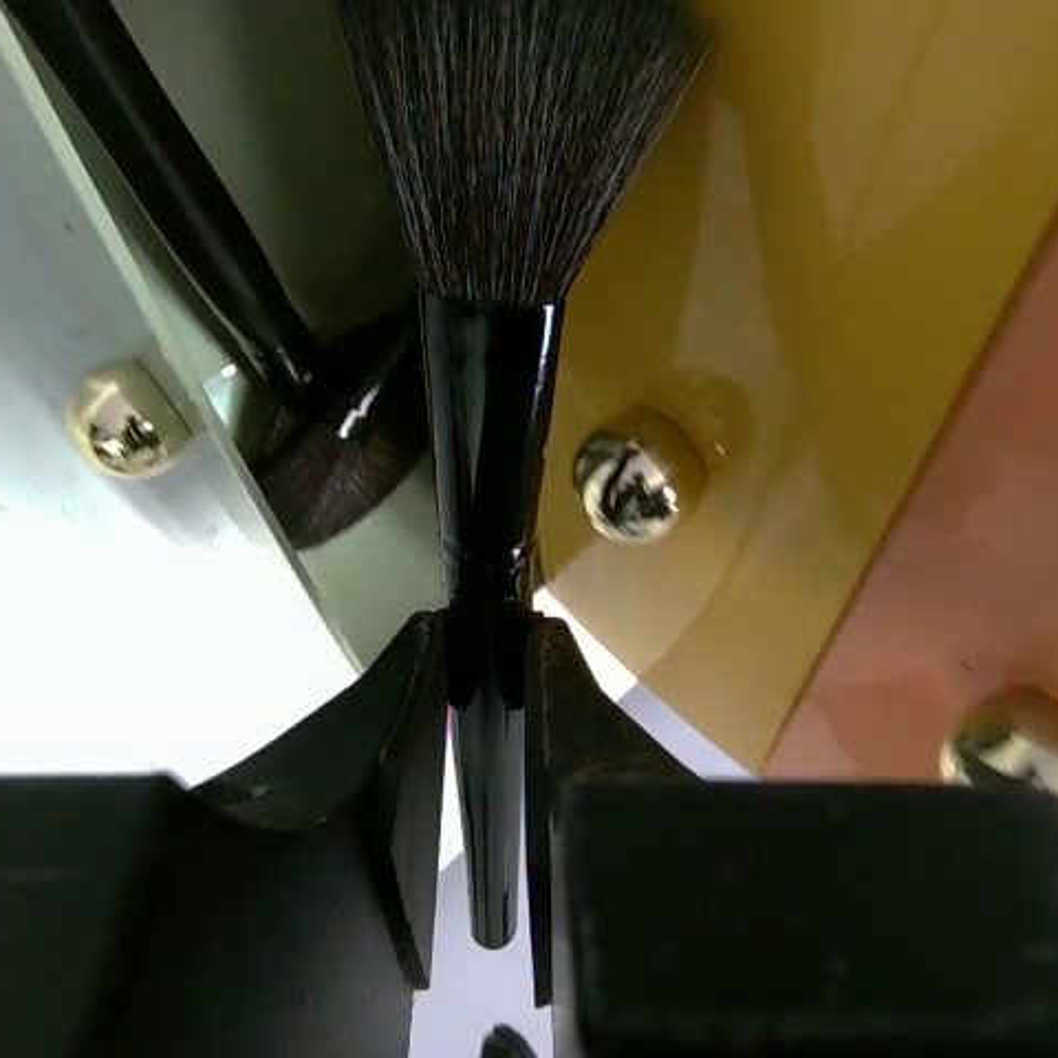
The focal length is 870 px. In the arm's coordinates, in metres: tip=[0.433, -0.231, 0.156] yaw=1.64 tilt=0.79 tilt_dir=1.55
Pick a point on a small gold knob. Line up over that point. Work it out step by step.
Small gold knob: at (128, 430)
Where the gripper would land: (100, 277)
Offset right in the image ≈ -0.022 m (as if seen from straight overhead; perspective puts the point's pixel right of the landing spot)
Offset up in the image ≈ 0.012 m (as if seen from straight overhead; perspective puts the point's pixel below the landing spot)
Image right, in the arm's axes = (cos(yaw), sin(yaw)) = (cos(1.64), sin(1.64)) = (-0.069, 0.998)
Image up, in the arm's axes = (-sin(yaw), cos(yaw)) = (-0.998, -0.069)
Move = offset right × image right + offset up × image up = -0.022 × (-0.069, 0.998) + 0.012 × (-0.998, -0.069) = (-0.010, -0.023) m
Target = tip + move = (0.433, -0.231) + (-0.010, -0.023) = (0.423, -0.254) m
Length of the move = √((-0.010)² + (-0.023)²) = 0.025 m
Lined up before moving (within 0.02 m)? 0.025 ≥ 0.02, so no
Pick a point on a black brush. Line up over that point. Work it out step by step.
Black brush: at (516, 111)
Where the gripper would land: (100, 277)
Offset right in the image ≈ 0.013 m
Offset up in the image ≈ 0.086 m
Image right, in the arm's axes = (cos(yaw), sin(yaw)) = (cos(1.64), sin(1.64)) = (-0.069, 0.998)
Image up, in the arm's axes = (-sin(yaw), cos(yaw)) = (-0.998, -0.069)
Move = offset right × image right + offset up × image up = 0.013 × (-0.069, 0.998) + 0.086 × (-0.998, -0.069) = (-0.087, 0.007) m
Target = tip + move = (0.433, -0.231) + (-0.087, 0.007) = (0.346, -0.224) m
Length of the move = √((-0.087)² + 0.007²) = 0.087 m
Lined up before moving (within 0.02 m)? 0.087 ≥ 0.02, so no
